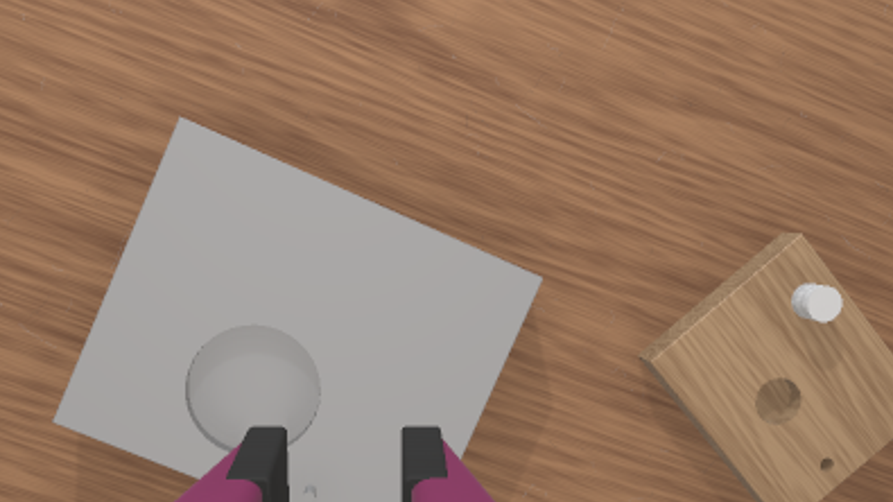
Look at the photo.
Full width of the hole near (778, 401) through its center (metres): 0.022
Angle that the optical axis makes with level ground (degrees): 81
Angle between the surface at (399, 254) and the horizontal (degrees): 0
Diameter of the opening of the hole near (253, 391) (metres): 0.055
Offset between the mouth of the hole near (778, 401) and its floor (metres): 0.008
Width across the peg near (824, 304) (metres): 0.016
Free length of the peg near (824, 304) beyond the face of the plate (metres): 0.011
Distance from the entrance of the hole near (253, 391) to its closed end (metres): 0.006
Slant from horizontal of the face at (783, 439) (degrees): 0
